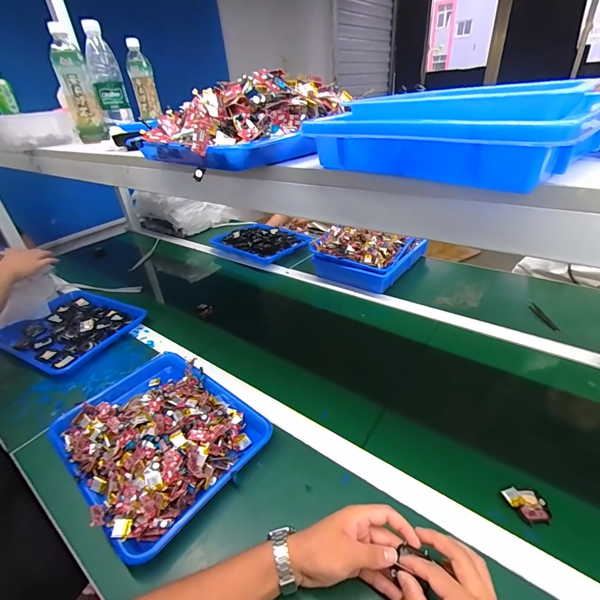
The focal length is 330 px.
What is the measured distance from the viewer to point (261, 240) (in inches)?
45.38

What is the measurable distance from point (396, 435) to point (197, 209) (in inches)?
44.47

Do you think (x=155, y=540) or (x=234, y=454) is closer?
(x=155, y=540)

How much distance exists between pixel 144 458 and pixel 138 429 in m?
0.059

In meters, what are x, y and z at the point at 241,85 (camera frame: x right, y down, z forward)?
(-0.074, -0.270, 0.418)

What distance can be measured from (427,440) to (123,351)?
664 mm

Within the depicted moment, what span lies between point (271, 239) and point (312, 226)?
348 mm

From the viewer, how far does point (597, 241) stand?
0.780 feet

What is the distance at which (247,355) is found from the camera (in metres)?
0.761

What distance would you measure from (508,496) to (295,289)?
4.933ft

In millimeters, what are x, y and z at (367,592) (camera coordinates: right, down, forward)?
(76, 328, 373)

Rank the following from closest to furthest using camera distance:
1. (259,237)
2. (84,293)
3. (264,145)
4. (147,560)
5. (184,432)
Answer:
(264,145) < (147,560) < (184,432) < (84,293) < (259,237)

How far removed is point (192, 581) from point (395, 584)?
0.710 feet

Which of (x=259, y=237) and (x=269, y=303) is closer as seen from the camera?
(x=259, y=237)

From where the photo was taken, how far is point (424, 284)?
42.66 inches

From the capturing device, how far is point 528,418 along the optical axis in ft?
3.420

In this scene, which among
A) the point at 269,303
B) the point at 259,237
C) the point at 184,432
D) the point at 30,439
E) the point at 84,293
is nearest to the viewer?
the point at 184,432

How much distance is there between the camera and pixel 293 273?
101.2 centimetres

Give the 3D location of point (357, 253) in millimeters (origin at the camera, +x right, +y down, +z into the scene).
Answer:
(156, -125, 902)

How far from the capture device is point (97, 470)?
47.5 centimetres

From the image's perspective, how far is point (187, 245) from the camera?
1.233 metres

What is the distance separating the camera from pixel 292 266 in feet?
3.513
